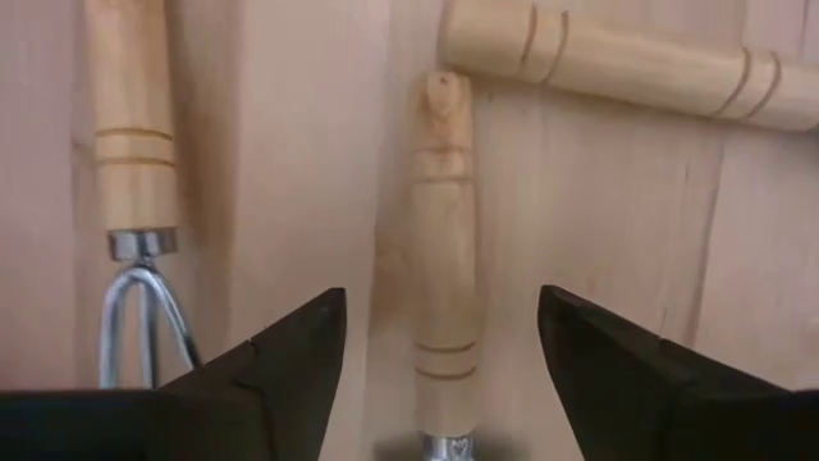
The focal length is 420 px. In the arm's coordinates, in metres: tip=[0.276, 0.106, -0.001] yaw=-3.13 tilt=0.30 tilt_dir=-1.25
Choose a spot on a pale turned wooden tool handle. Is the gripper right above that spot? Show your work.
Pale turned wooden tool handle: pixel (448, 315)
Going straight down, the gripper lands at: (446, 303)
Gap right in the picture ~ 0.001 m
Gap up in the picture ~ -0.003 m
Picture right, in the arm's axes = (cos(yaw), sin(yaw)) = (cos(-3.13), sin(-3.13)) = (-1.000, -0.012)
Picture up, in the arm's axes = (-sin(yaw), cos(yaw)) = (0.012, -1.000)
Move = gap right * picture right + gap up * picture up = 0.001 * (-1.000, -0.012) + (-0.003) * (0.012, -1.000) = (-0.001, 0.003) m
New position = tip + move = (0.276, 0.106) + (-0.001, 0.003) = (0.275, 0.109) m
Distance to move = sqrt((-0.001)**2 + 0.003**2) = 0.003 m
Lined up (within 0.02 m)? 0.003 < 0.02, so yes
